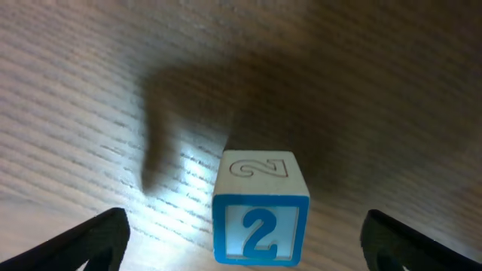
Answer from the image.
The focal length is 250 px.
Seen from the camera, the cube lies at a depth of 7.4 cm.
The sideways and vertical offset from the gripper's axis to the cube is 0.7 cm to the right and 2.4 cm up.
